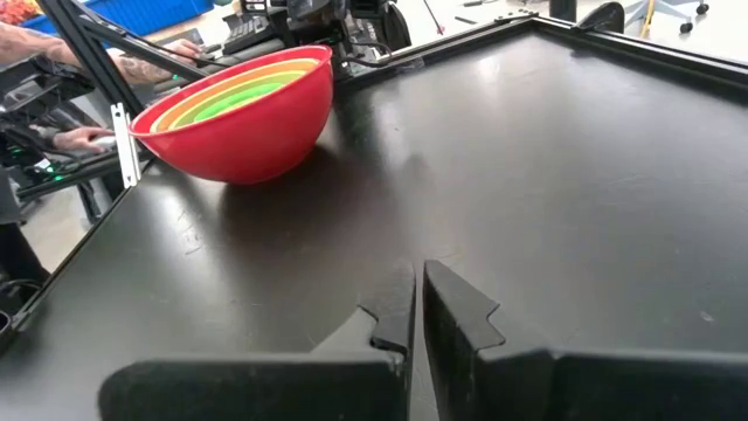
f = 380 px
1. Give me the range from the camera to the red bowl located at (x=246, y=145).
42.6 centimetres
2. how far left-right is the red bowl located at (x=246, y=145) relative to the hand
left: 15.7 centimetres
